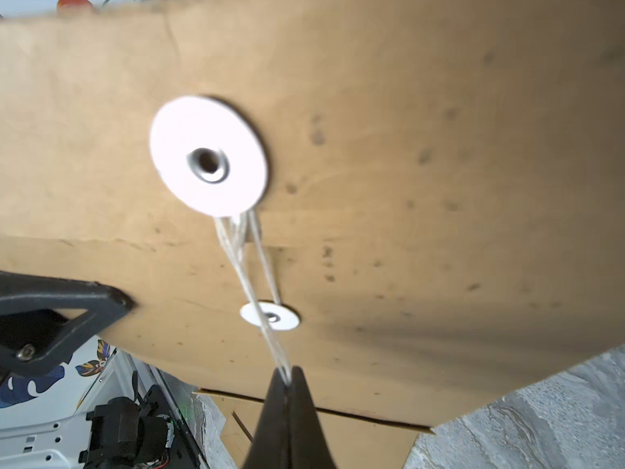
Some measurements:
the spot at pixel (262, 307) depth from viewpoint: 10.6 centimetres
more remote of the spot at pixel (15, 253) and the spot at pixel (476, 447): the spot at pixel (476, 447)
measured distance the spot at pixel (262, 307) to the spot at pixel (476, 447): 35.2 centimetres
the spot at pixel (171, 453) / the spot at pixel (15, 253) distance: 52.5 centimetres
